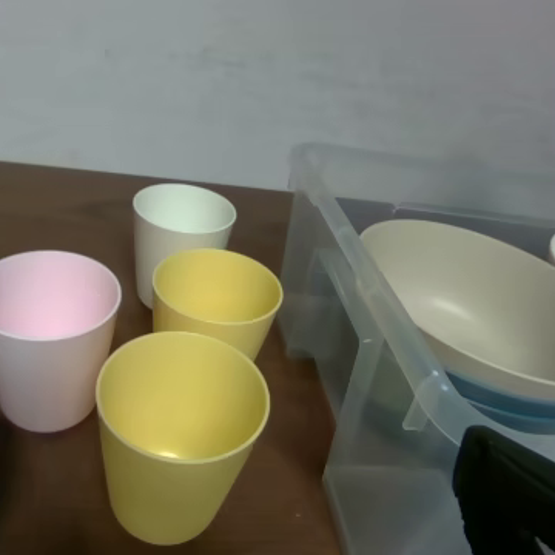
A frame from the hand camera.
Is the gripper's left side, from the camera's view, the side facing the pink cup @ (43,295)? yes
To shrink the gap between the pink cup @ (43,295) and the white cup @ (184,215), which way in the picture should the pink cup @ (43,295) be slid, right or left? right
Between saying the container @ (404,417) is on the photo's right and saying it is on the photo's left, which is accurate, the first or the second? the first
